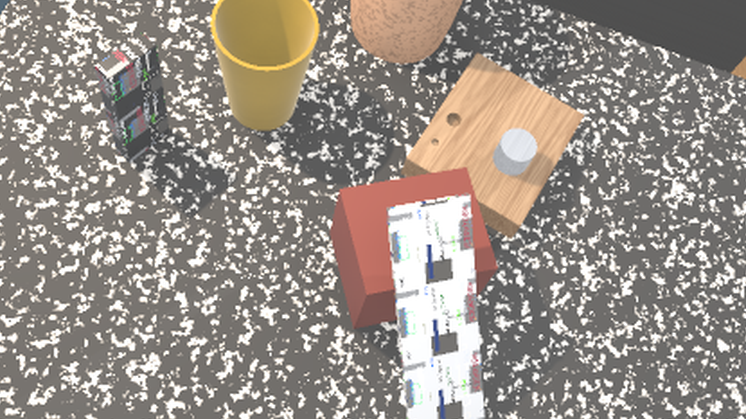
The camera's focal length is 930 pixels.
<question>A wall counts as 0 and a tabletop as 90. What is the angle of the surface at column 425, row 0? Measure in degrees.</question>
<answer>Roughly 1°.</answer>
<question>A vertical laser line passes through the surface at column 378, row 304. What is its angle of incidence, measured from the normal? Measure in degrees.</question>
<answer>Roughly 90°.</answer>
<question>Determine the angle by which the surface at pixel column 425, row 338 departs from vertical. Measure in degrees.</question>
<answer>Roughly 48°.</answer>
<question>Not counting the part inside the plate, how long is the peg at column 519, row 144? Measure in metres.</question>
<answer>Roughly 0.025 m.</answer>
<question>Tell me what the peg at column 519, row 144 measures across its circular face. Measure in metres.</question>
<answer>Roughly 0.029 m.</answer>
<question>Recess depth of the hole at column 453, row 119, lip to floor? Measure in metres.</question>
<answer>Roughly 0.008 m.</answer>
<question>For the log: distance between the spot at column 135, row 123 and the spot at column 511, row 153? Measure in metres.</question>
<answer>Roughly 0.281 m.</answer>
